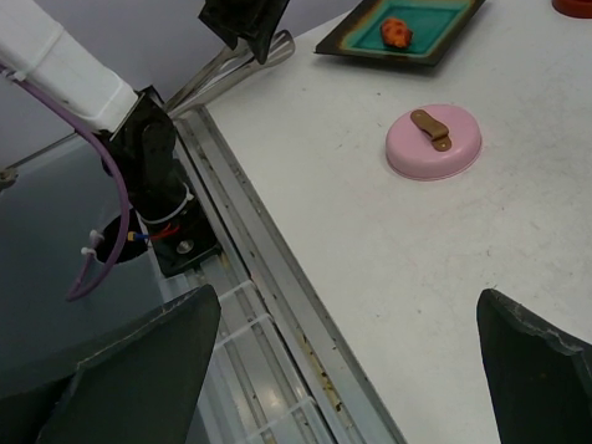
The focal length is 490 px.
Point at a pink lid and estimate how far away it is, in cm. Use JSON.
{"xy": [423, 156], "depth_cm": 52.6}
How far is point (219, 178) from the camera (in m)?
0.64
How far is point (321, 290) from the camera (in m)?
0.48
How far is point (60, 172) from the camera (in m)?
0.73
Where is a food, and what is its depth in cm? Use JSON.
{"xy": [396, 32], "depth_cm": 69.5}
